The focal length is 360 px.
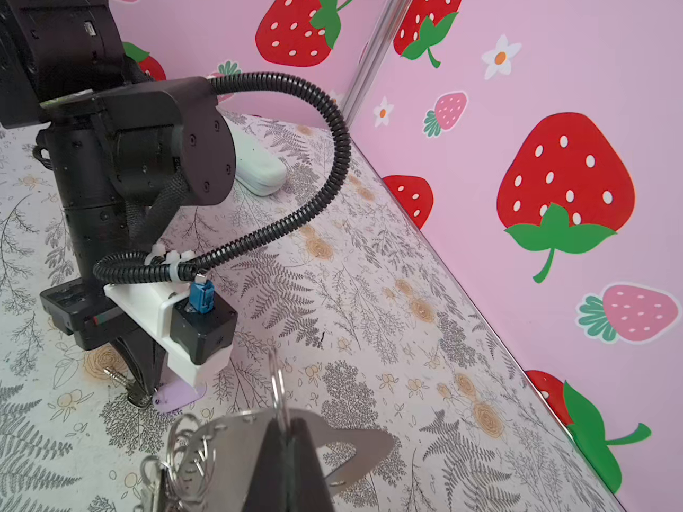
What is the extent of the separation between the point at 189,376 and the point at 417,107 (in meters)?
0.691

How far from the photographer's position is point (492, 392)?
50.3 cm

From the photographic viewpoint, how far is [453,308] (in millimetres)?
588

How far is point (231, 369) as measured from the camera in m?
0.350

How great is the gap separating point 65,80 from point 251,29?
59.2 cm

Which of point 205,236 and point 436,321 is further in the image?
point 436,321

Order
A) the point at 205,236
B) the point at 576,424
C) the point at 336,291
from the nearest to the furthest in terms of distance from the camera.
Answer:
the point at 205,236 < the point at 336,291 < the point at 576,424

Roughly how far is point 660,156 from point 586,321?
0.205m

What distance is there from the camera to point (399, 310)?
0.527 metres

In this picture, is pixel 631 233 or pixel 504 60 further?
pixel 504 60

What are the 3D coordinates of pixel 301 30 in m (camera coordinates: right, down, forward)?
(-0.087, -0.442, 0.719)

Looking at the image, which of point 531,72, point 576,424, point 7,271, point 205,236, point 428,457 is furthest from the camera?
point 531,72

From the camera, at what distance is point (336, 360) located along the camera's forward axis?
0.418 m

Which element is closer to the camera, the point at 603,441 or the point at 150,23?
the point at 603,441

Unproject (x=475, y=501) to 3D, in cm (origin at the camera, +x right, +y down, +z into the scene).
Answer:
(12.8, 22.7, 38.8)

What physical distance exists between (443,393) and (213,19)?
0.704 m

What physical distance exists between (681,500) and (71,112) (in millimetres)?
681

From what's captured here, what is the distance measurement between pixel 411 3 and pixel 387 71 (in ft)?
0.420

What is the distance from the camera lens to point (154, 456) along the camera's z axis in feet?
0.892

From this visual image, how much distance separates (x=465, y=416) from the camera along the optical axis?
456 millimetres

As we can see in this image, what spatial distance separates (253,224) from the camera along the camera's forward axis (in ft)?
1.670

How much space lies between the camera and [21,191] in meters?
0.361

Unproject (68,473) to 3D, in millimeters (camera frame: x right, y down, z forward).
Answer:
(-200, 149, 238)
